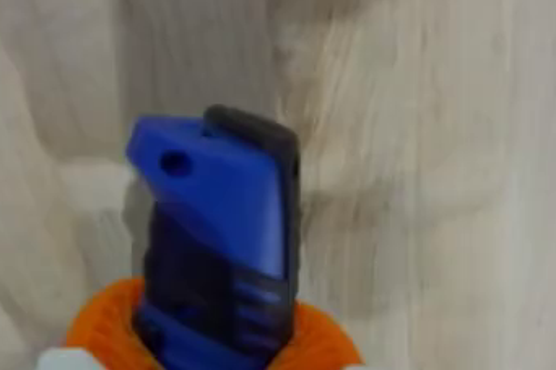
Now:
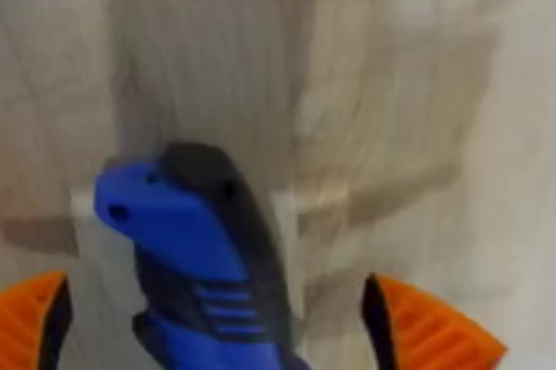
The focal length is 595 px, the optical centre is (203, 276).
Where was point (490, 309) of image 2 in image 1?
[481, 222]
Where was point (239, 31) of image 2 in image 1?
out of view
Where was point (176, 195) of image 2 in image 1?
moved
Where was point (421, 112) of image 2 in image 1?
[395, 19]
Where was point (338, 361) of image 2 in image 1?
[341, 284]
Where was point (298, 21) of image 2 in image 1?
out of view
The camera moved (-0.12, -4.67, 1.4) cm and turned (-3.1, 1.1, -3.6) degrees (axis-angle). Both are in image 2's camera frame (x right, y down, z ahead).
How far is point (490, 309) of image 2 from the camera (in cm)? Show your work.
In image 1: (481, 222)
Lens distortion: small
Corrected for the turn = (481, 222) rotated by (3.1, -1.1, 3.6) degrees = (473, 207)
Shift in y = 207 - 309 = -102 px
Pixels from centre = 207 - 276 = -69 px
Depth = (focal length × move down - pixels from centre × move ahead) / shift = (595 × (-4.67) - (-69) × 1.4) / (-102) = (-2778.65 - (-96.6)) / (-102) = -2682.05 / (-102) = 26.3 cm
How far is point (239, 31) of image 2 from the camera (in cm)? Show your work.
In image 1: out of view, so can't triangulate
Estimated depth ≈ 17.8 cm
